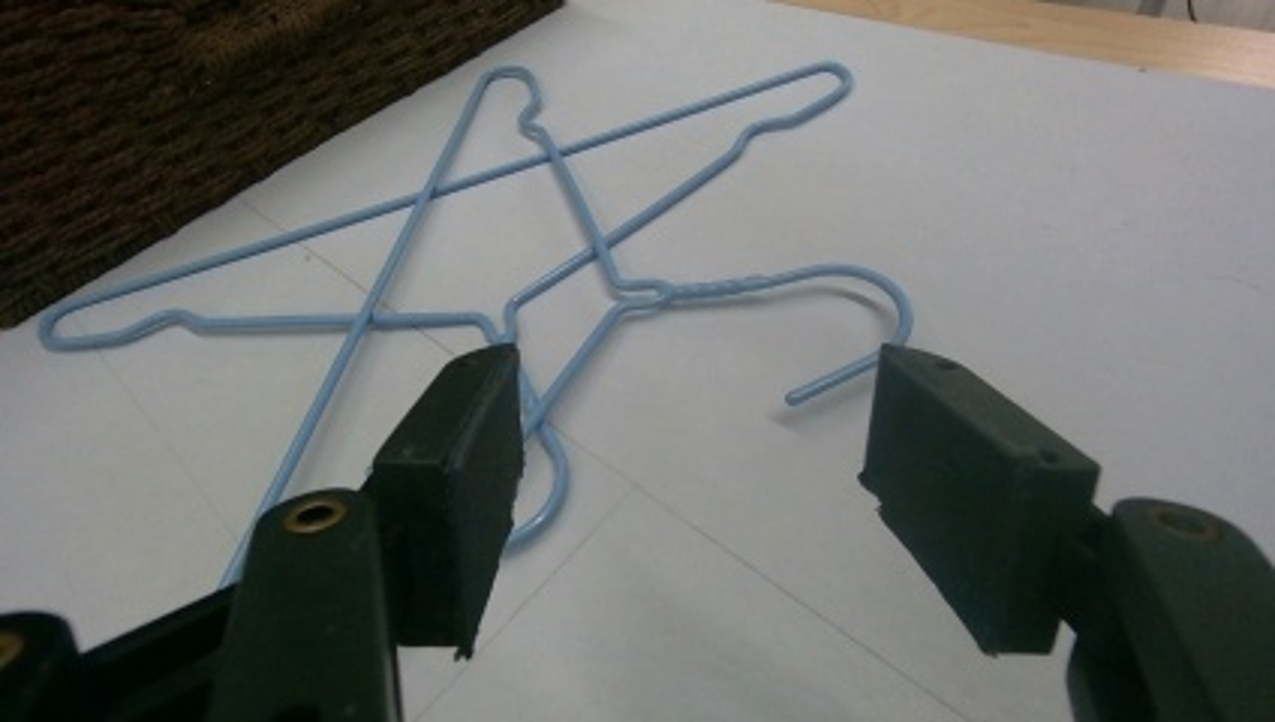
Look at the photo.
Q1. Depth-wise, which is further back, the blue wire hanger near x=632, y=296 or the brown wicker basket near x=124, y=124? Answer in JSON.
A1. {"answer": "brown wicker basket"}

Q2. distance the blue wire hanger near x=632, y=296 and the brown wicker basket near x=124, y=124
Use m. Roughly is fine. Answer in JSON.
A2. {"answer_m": 0.24}

